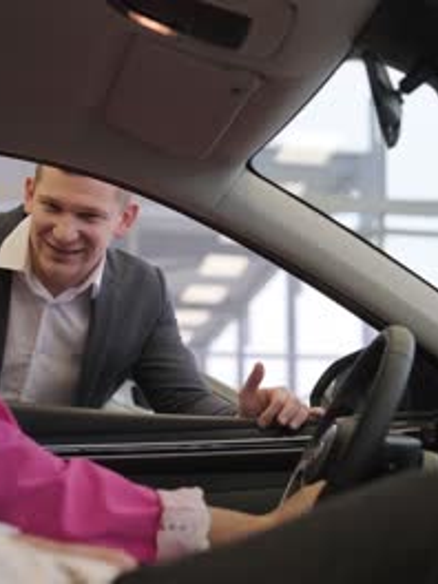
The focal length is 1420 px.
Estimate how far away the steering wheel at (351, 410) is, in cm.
164.7
